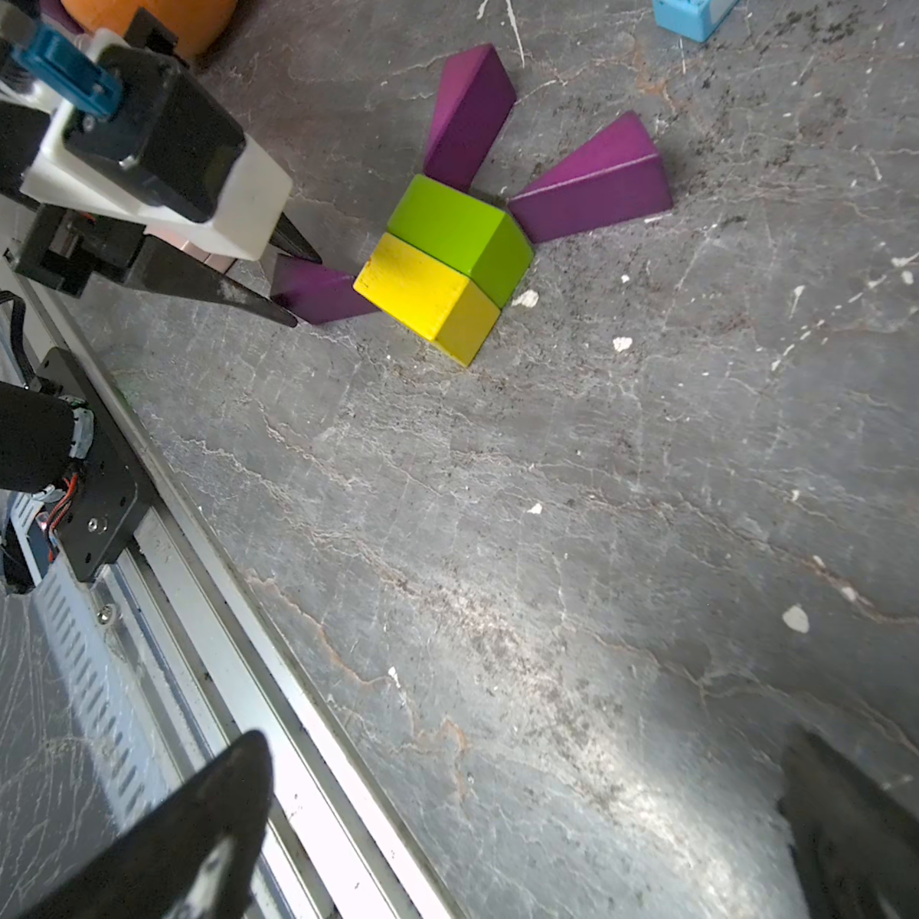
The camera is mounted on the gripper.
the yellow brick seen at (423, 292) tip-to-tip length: 2.5 inches.
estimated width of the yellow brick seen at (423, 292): 1.2 inches.
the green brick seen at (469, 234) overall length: 2.6 inches.
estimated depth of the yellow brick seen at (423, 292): 8.8 inches.
